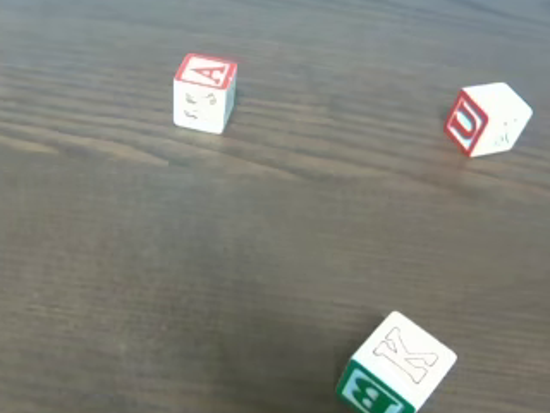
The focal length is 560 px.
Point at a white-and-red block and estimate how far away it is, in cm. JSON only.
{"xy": [488, 117], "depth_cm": 30.9}
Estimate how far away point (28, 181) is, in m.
0.29
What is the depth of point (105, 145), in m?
0.31
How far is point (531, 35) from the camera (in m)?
0.43
